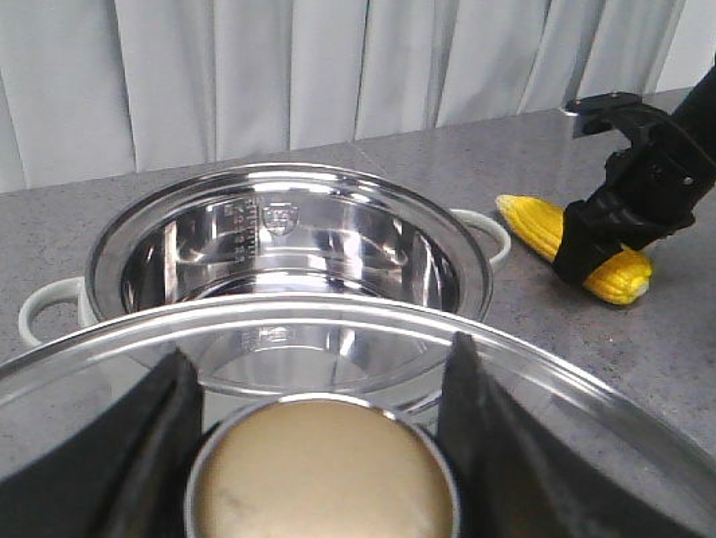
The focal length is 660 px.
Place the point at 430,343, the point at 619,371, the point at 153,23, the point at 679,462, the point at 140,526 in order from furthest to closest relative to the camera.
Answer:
the point at 153,23 > the point at 619,371 > the point at 430,343 > the point at 679,462 > the point at 140,526

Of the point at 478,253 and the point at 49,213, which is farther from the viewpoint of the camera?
the point at 49,213

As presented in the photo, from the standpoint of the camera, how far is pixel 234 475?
92mm

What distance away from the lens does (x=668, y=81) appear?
109.8 centimetres

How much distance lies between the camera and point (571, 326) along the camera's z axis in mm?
574

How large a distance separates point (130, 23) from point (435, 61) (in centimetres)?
39.2

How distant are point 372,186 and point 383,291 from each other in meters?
0.078

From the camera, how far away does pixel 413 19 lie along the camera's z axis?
810mm

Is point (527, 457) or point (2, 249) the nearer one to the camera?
point (527, 457)

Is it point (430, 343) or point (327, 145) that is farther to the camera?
point (327, 145)

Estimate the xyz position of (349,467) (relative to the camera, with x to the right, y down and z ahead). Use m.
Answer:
(-0.001, 0.028, 0.094)

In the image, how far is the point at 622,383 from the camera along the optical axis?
1.703 ft

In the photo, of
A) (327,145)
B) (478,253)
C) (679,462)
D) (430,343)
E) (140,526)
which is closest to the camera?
(140,526)

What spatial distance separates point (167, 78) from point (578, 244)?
0.452 m

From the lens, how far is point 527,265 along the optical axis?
64.7 centimetres

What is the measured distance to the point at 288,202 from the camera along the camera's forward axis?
1.608ft

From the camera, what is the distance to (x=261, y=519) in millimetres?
87

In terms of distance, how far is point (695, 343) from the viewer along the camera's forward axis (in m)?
0.567

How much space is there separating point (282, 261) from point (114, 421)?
40.5 cm

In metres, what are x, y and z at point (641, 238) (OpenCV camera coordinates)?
(0.235, -0.025, 0.560)

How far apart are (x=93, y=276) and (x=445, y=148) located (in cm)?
59.2

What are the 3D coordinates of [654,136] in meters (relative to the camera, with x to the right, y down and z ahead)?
(0.223, -0.100, 0.506)

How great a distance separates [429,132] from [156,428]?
851 mm
